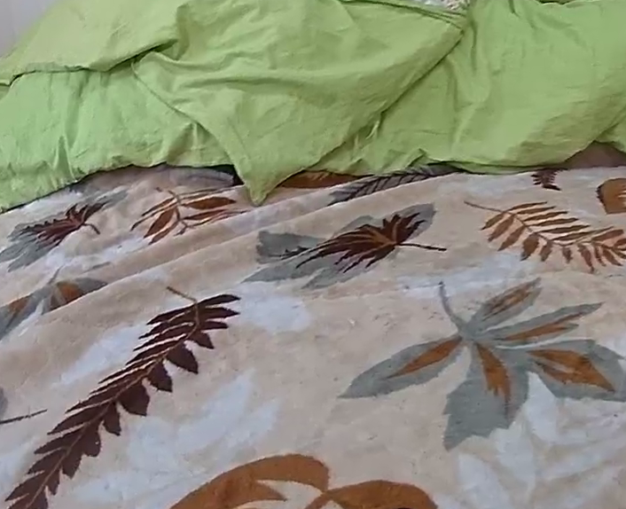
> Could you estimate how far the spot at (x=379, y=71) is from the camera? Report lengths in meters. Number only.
0.592
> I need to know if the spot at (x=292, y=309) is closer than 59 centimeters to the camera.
Yes
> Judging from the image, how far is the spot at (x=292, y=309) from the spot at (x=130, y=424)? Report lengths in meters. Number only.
0.131
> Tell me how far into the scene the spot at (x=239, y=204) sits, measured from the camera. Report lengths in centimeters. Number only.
55.3
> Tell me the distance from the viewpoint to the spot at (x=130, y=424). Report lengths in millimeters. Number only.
263
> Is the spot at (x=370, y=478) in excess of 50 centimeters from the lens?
No
